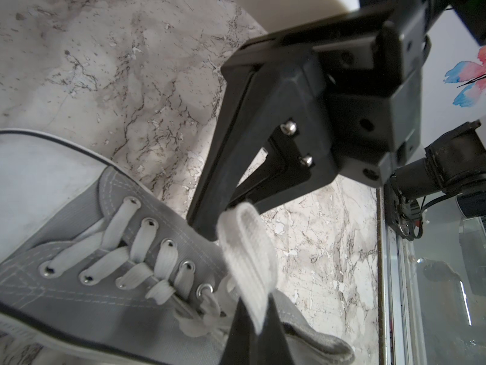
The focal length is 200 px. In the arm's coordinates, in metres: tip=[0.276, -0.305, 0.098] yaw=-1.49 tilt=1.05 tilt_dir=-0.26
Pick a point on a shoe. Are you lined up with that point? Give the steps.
Shoe: at (90, 272)
Spot straight below the gripper: (198, 302)
Gap right in the picture ≈ -0.069 m
Gap up in the picture ≈ 0.012 m
Picture right, in the arm's axes = (cos(yaw), sin(yaw)) = (cos(-1.49), sin(-1.49)) = (0.081, -0.997)
Picture up, in the arm's axes = (-sin(yaw), cos(yaw)) = (0.997, 0.081)
Move = gap right × picture right + gap up × picture up = -0.069 × (0.081, -0.997) + 0.012 × (0.997, 0.081) = (0.006, 0.070) m
Goal = tip + move = (0.276, -0.305) + (0.006, 0.070) = (0.282, -0.235) m
Distance to move = √(0.006² + 0.070²) = 0.070 m
Lined up (within 0.02 m)? 0.070 ≥ 0.02, so no
